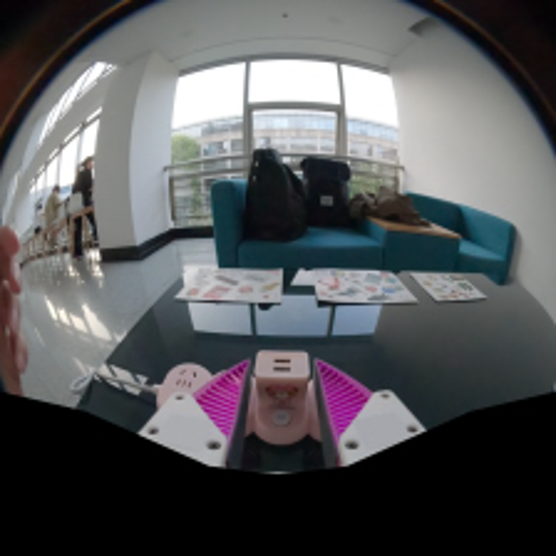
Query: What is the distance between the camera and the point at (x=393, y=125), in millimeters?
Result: Approximately 2156 millimeters.
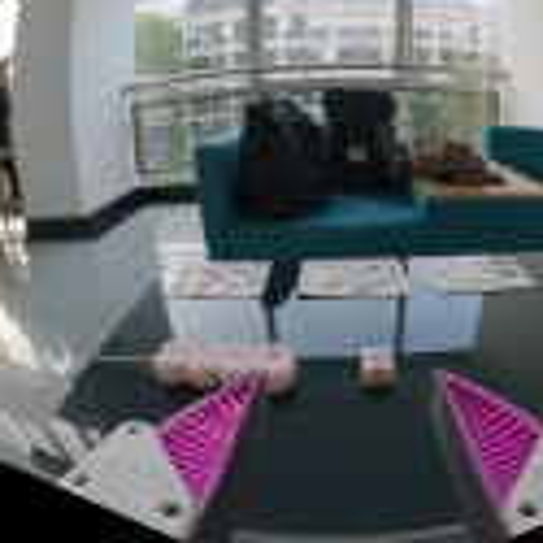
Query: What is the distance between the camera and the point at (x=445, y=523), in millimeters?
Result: Approximately 270 millimeters.
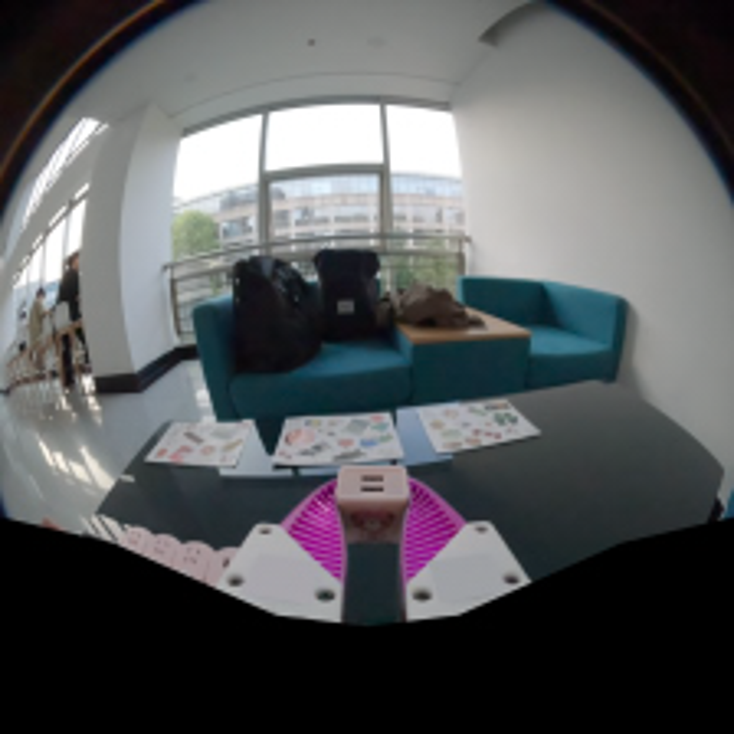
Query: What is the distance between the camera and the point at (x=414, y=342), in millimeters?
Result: Approximately 880 millimeters.
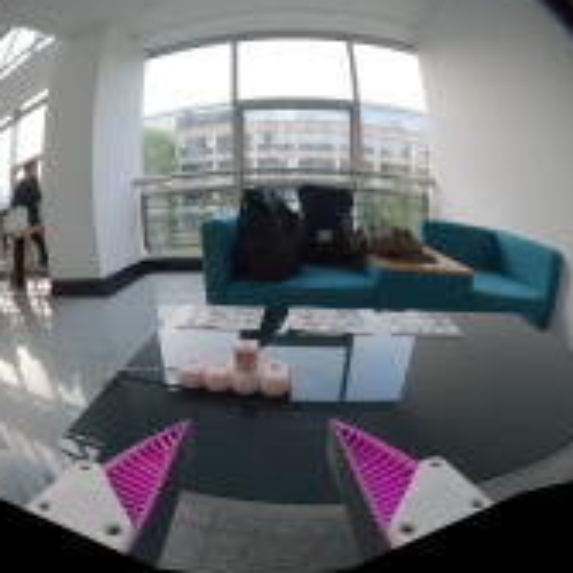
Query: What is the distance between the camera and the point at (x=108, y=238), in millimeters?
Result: Approximately 2556 millimeters.
